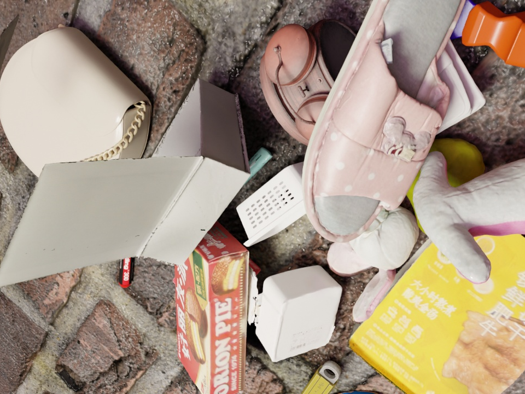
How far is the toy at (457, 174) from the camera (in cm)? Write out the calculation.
Endpoints: (406, 196), (484, 164)
Real size ≈ 9.0 cm
Size in pixels = √((484 - 406)² + (196 - 164)²) = 84 px
Focal length ≈ 500 px
Depth = focal length × real size / size in pixels = 500 × 9.0 / 84 = 53.6 cm
